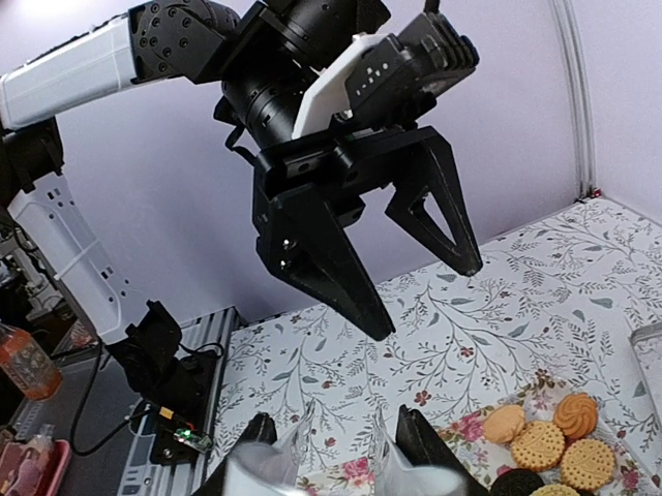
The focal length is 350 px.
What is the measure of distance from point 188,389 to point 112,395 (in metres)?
0.217

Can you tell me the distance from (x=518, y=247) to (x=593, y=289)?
149mm

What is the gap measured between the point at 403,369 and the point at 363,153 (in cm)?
28.7

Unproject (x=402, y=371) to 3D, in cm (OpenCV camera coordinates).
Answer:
(7.9, 14.1, 37.4)

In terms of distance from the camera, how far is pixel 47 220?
0.902ft

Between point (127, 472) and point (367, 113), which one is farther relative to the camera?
point (127, 472)

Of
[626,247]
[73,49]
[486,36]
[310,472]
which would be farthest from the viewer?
[486,36]

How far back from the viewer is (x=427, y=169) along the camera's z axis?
0.603 feet

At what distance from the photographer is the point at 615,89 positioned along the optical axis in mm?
410

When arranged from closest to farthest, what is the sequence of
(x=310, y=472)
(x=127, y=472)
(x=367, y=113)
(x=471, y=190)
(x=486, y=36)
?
(x=367, y=113), (x=310, y=472), (x=127, y=472), (x=486, y=36), (x=471, y=190)

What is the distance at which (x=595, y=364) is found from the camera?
10.83 inches

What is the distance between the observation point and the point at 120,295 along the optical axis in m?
0.336

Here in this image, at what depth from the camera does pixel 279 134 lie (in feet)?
0.609

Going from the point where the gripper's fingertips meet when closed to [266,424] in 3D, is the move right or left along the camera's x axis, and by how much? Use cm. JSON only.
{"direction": "left", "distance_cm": 1.9}

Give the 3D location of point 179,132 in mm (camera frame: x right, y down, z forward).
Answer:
(-234, -174, 489)

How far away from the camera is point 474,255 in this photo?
0.584 ft

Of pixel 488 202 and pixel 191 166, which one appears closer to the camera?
pixel 191 166

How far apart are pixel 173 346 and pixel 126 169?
0.310 metres

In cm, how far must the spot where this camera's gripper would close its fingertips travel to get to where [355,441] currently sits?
26.1

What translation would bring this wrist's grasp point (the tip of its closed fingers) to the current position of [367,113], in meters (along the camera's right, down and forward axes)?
(0.012, -0.102, 0.032)

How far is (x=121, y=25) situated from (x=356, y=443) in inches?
16.02

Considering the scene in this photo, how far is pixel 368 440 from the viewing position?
1.010 feet

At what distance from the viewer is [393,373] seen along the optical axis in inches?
14.80

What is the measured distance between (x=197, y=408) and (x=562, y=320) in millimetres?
459

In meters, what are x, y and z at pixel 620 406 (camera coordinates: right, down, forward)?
(0.263, 0.147, 0.224)

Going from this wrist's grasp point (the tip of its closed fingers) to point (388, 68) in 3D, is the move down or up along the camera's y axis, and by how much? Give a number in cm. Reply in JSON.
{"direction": "up", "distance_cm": 11.0}

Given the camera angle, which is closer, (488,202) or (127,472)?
(127,472)
